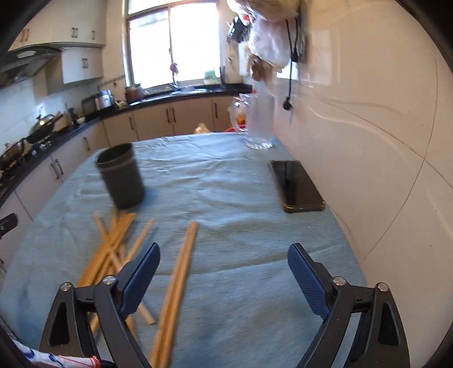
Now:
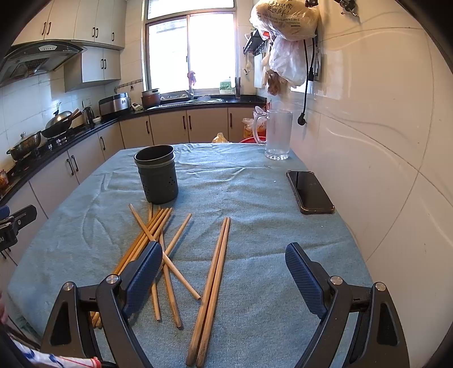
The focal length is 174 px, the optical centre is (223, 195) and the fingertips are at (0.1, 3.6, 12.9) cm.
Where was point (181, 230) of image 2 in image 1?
[142, 238]
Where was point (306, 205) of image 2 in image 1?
[290, 202]
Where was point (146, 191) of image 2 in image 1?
[111, 195]
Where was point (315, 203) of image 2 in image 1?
[302, 199]
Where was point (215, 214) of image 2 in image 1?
[182, 218]
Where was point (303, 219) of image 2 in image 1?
[287, 219]
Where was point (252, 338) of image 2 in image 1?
out of view
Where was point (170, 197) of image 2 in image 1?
[136, 199]
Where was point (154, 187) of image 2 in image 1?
[117, 190]
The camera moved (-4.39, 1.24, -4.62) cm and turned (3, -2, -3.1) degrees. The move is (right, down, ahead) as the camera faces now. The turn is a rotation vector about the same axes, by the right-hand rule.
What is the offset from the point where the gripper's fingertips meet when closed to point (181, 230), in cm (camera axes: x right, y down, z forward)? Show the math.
Match in image 1: (142, 238)
Lens distortion: too large to triangulate
Depth ≈ 26.3 cm
Right of the camera ≈ -6.6 cm
Down from the camera ≈ 5.4 cm
From the fingertips = (right, down, depth) - fingertips = (-6.6, 5.4, 26.3) - (0.1, 3.6, 12.9) = (-6.7, 1.8, 13.4) cm
Between the fingers? no
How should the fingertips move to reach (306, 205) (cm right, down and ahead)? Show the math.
Match in image 1: (290, 202)
Lens distortion: small
With the camera's turn undone = (290, 202) rotated by (-3, 2, 3.1) degrees = (297, 215)
Parallax in y = 215 - 205 = 10 px
Pixels from centre = 215 - 195 = 20 px
Depth = (focal length · move down - pixels from centre · move ahead) / parallax = (174 · 1.24 - 20 · (-4.62)) / 10 = (215.76 - (-92.4)) / 10 = 308.16 / 10 = 30.8 cm
Right of the camera ≈ 15.9 cm
Down from the camera ≈ 2.0 cm
From the fingertips = (right, down, depth) - fingertips = (15.9, 2.0, 30.8) - (0.1, 3.6, 12.9) = (15.8, -1.6, 17.9) cm
Between the fingers? no
